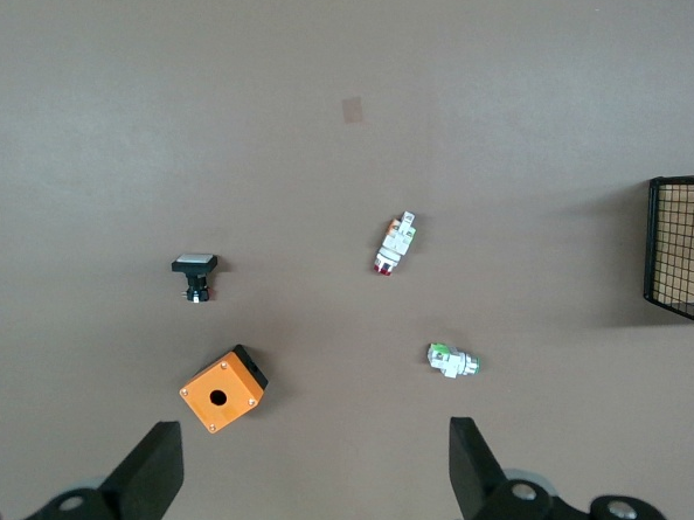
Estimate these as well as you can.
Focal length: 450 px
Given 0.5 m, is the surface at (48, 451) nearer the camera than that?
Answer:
No
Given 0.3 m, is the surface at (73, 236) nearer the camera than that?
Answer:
No
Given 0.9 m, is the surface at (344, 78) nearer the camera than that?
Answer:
Yes
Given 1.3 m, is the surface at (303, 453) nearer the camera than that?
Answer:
Yes
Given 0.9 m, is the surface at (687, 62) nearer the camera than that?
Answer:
Yes
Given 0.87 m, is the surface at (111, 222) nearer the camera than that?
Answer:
Yes
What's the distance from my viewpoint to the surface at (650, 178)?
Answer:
Roughly 0.556 m
